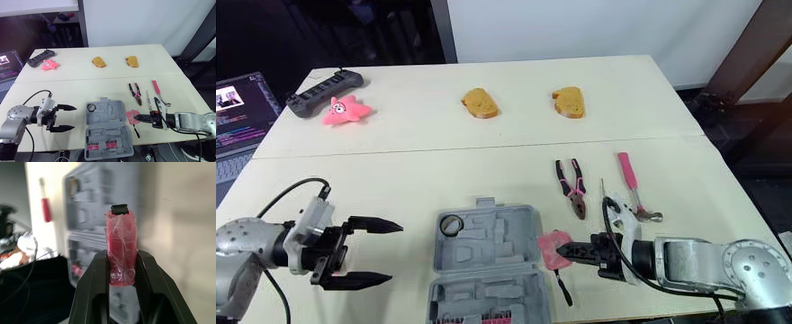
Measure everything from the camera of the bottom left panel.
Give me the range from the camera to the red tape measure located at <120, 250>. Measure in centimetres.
7.7 centimetres

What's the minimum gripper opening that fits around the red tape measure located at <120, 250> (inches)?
0.7 inches

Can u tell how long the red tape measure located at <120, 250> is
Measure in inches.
2.0 inches

